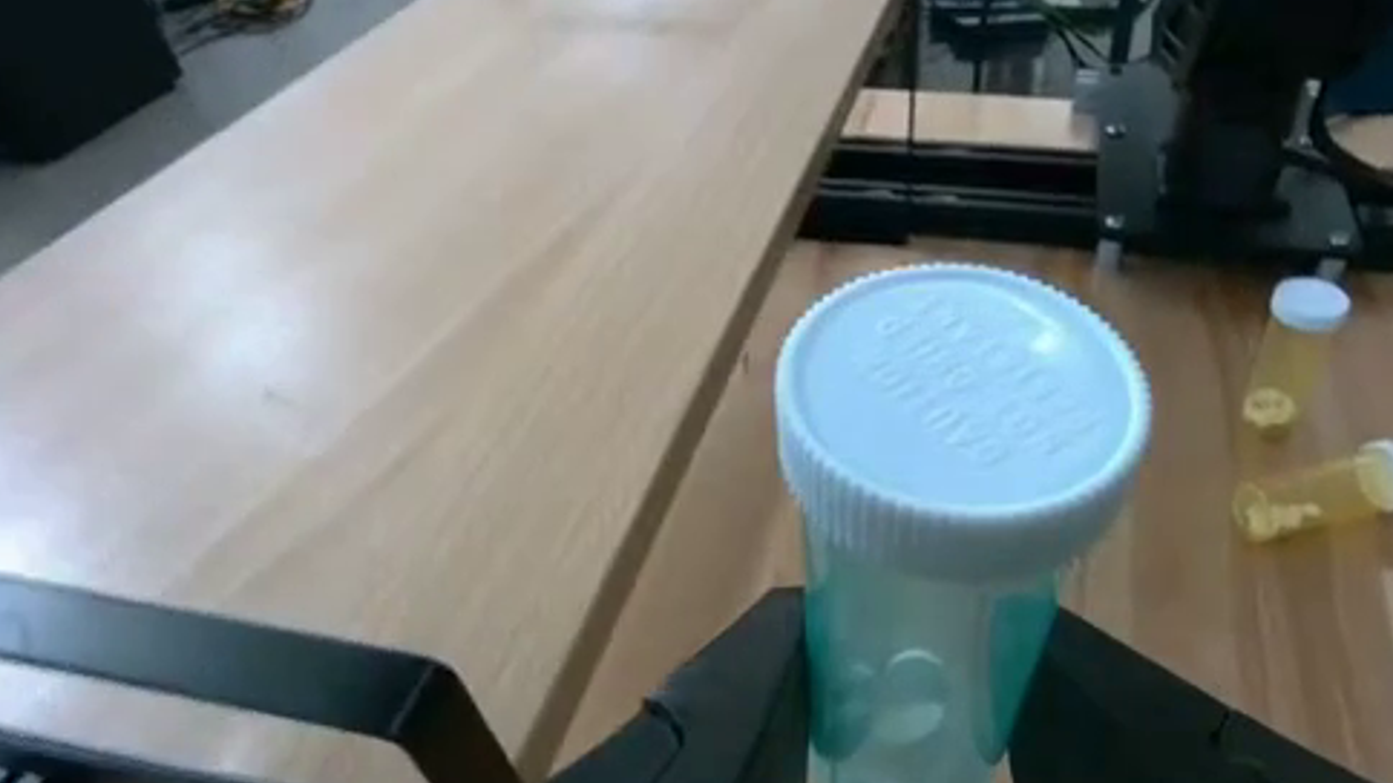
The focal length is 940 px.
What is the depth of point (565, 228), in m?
0.243
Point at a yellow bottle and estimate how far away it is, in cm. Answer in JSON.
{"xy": [1362, 485], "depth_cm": 34.1}
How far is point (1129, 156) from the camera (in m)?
0.500
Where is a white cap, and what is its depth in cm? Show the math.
Pixel: (959, 381)
Edges: (778, 423), (1146, 423)
Size in pixels = 1146 - 778 = 368 px
True size ≈ 2.7 cm
Depth = focal length * true size / size in pixels = 940 * 2.7 / 368 = 6.9 cm
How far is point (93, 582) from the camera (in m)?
0.164
